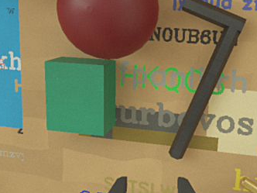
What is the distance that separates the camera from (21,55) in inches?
7.21

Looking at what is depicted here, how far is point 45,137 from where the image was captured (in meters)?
0.19

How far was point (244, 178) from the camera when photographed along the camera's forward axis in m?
0.15

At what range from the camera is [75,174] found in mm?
191

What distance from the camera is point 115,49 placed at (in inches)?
5.35
